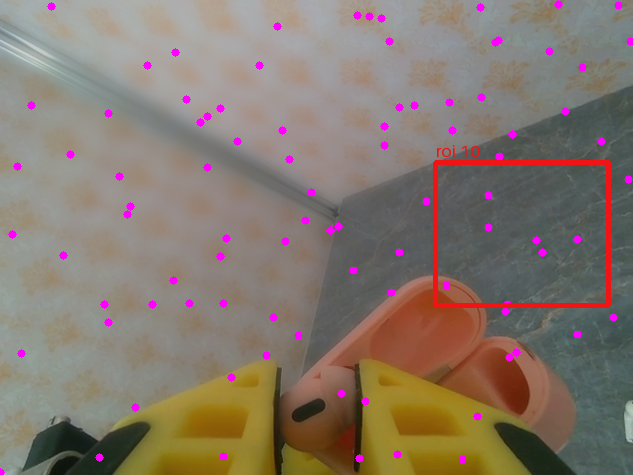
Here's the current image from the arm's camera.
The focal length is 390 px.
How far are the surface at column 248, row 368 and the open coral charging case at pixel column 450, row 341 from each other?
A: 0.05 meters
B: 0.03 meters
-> A
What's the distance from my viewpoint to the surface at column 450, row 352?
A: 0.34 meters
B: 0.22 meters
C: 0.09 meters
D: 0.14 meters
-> C
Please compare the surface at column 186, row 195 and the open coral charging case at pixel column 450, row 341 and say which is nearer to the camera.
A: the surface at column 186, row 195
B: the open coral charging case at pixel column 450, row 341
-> B
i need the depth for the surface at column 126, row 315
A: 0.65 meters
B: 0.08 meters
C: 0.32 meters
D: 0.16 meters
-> A
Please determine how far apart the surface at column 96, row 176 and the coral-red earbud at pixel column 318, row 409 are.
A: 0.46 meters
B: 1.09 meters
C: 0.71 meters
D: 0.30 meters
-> C
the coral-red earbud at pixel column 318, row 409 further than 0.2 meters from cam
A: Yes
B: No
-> B
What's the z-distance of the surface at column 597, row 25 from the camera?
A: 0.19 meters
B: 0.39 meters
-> B
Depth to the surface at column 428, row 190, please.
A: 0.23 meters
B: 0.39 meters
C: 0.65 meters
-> C
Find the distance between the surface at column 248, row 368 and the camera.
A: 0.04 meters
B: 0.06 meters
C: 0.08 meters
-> C
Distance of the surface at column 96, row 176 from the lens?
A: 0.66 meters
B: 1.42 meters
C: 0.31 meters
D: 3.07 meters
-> A
